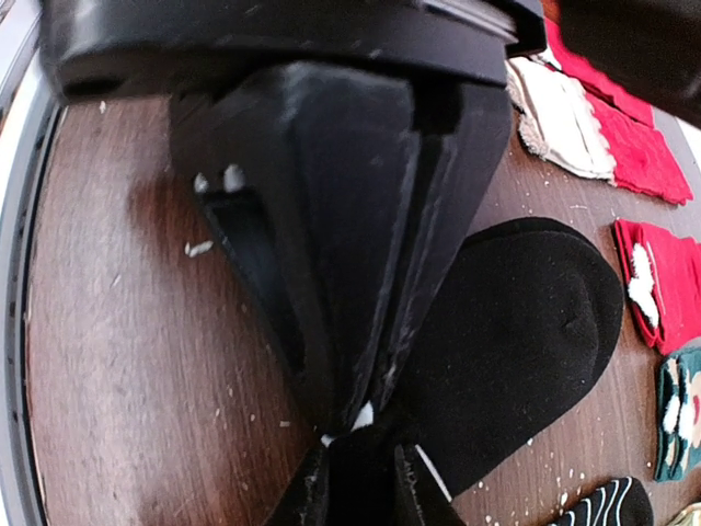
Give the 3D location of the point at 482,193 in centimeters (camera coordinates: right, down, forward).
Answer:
(2.4, -1.3, 6.7)

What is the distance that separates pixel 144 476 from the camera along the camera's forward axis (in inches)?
2.98

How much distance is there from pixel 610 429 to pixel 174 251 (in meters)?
0.20

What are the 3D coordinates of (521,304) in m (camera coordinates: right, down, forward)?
(0.063, 0.017, 0.131)

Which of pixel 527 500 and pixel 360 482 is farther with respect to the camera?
pixel 527 500

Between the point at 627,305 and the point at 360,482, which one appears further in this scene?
the point at 627,305

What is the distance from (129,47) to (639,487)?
24.0 cm

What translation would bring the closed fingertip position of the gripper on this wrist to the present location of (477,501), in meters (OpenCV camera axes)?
(0.041, 0.030, 0.015)

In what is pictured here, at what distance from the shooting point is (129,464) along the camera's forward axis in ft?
0.25

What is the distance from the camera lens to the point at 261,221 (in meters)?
0.09

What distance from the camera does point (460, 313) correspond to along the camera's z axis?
0.12 m

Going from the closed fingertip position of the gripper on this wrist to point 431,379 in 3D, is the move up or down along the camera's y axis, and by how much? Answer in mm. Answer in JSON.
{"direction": "up", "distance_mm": 18}

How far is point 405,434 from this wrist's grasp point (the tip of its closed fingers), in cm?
1.5

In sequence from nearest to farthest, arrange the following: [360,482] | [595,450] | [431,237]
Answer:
1. [431,237]
2. [360,482]
3. [595,450]

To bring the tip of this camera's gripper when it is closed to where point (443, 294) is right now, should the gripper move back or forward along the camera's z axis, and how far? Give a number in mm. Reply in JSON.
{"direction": "forward", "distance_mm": 29}

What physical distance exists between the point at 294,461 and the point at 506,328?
0.09 meters

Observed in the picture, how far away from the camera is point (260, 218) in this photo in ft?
0.28

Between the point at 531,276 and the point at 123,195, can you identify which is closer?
the point at 123,195

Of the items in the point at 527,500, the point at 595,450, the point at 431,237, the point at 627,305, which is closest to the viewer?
the point at 431,237

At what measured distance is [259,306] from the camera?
0.08 metres

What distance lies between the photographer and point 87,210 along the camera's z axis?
0.09 m

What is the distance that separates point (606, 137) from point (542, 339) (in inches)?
6.73

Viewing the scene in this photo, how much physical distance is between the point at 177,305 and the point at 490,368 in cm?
10.1

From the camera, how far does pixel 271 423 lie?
9.4 centimetres

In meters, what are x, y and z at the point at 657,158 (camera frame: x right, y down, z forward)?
(0.276, -0.093, 0.254)

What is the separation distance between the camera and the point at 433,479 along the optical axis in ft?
0.23
